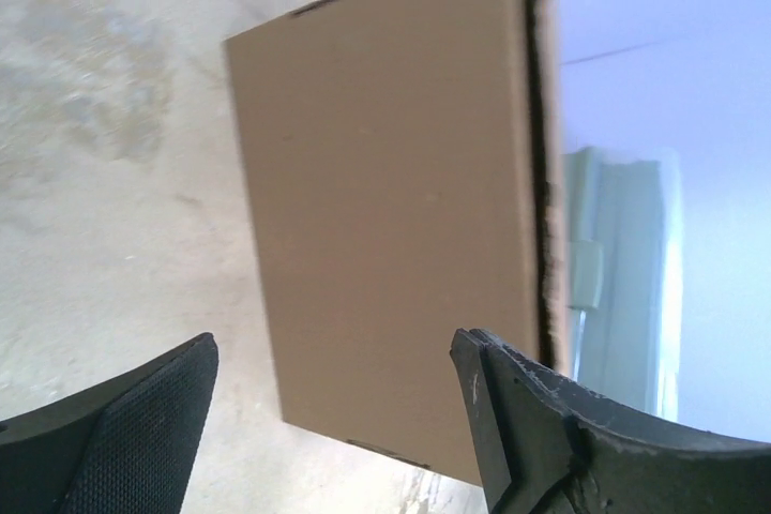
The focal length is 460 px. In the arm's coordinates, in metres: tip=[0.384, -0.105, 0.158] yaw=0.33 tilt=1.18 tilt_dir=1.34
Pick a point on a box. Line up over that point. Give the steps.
Box: pixel (397, 138)
Where the gripper would land: (123, 315)
Error right in the image ≈ 0.072 m
Error up in the image ≈ 0.089 m
Image right, in the arm's axes = (cos(yaw), sin(yaw)) = (cos(0.33), sin(0.33)) = (0.946, 0.324)
Image up, in the arm's axes = (-sin(yaw), cos(yaw)) = (-0.324, 0.946)
Move = error right · image right + error up · image up = 0.072 · (0.946, 0.324) + 0.089 · (-0.324, 0.946) = (0.039, 0.108) m
New position = tip + move = (0.384, -0.105) + (0.039, 0.108) = (0.423, 0.003) m
Length of the move = √(0.039² + 0.108²) = 0.115 m
Lined up before the move (within 0.02 m)? 0.115 ≥ 0.02, so no
